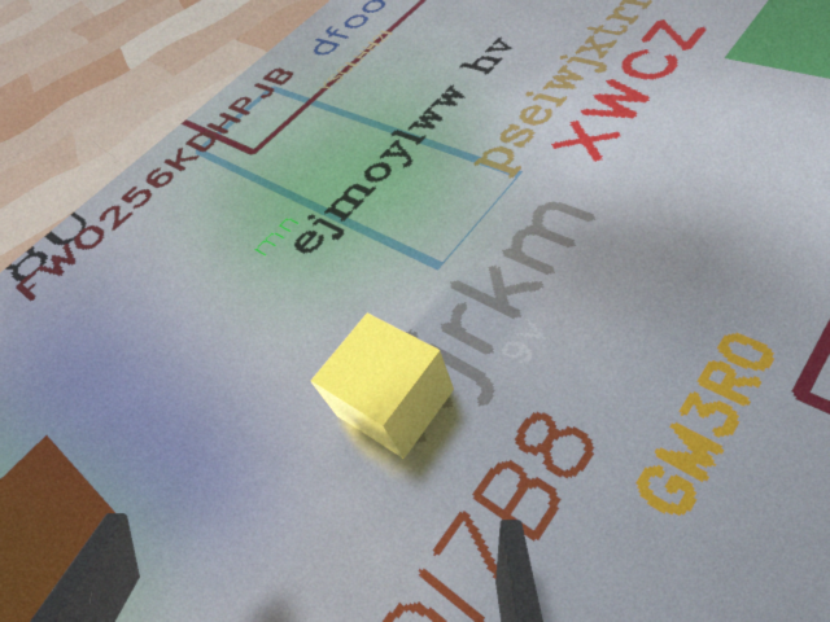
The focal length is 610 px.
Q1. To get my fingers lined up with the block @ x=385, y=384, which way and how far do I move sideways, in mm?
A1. 13 millimeters to the right

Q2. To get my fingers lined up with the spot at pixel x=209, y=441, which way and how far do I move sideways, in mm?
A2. 40 millimeters to the left

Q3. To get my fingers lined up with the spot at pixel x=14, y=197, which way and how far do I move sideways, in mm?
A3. 162 millimeters to the left

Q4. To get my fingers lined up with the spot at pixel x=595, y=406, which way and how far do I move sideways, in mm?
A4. 66 millimeters to the right

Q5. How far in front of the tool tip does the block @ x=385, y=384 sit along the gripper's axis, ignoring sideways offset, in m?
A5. ~0.035 meters

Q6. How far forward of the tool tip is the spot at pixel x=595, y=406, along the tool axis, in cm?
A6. ~3.9 centimeters

